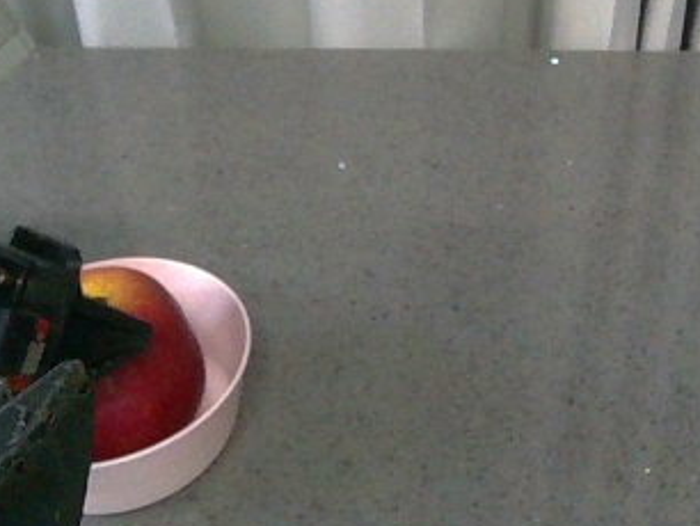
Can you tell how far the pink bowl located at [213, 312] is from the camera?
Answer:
Approximately 16.1 inches.
